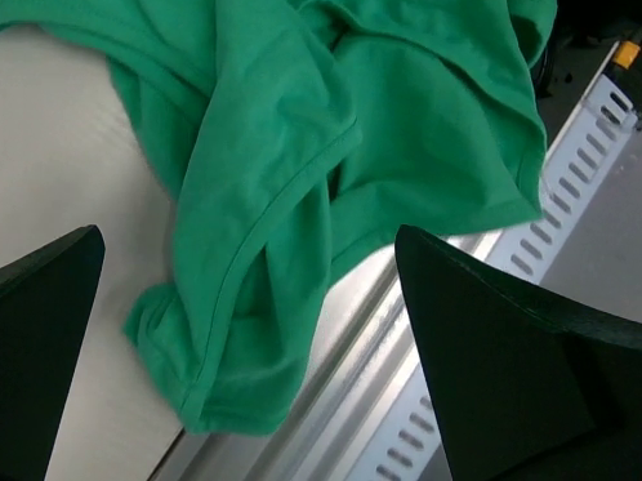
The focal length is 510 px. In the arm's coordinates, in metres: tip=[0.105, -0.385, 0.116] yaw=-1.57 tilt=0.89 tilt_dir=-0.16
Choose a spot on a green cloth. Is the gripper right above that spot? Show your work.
Green cloth: at (306, 7)
Going straight down, the gripper lands at: (218, 217)
Offset right in the picture ≈ 0.043 m
Offset up in the picture ≈ 0.098 m
Picture right, in the arm's axes = (cos(yaw), sin(yaw)) = (cos(-1.57), sin(-1.57)) = (0.001, -1.000)
Picture up, in the arm's axes = (-sin(yaw), cos(yaw)) = (1.000, 0.001)
Move = offset right × picture right + offset up × picture up = 0.043 × (0.001, -1.000) + 0.098 × (1.000, 0.001) = (0.098, -0.043) m
Target = tip + move = (0.105, -0.385) + (0.098, -0.043) = (0.203, -0.428) m
Length of the move = √(0.098² + (-0.043)²) = 0.107 m
Lined up (within 0.02 m)? 0.107 ≥ 0.02, so no
